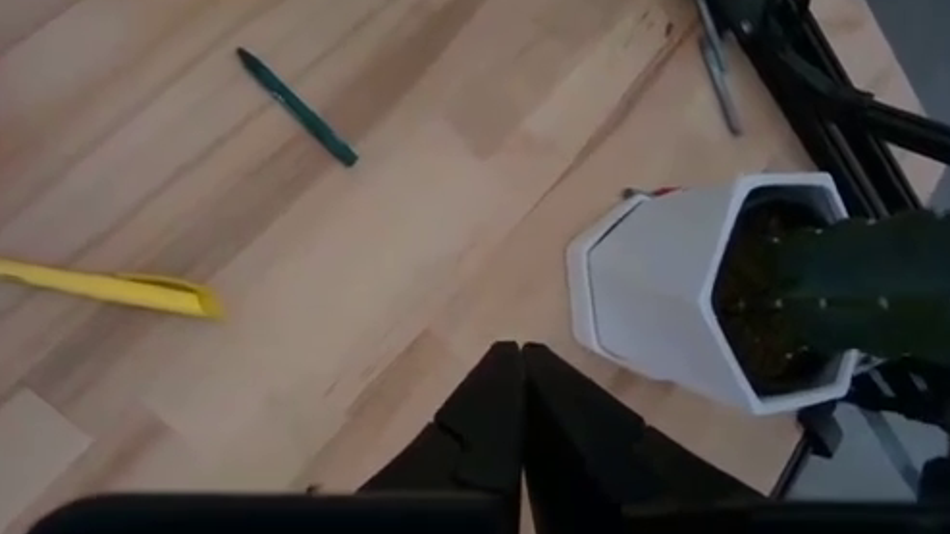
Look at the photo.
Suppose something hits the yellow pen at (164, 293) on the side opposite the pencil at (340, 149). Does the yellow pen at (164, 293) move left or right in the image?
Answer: Right.
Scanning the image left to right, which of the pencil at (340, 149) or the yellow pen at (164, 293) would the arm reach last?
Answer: The pencil.
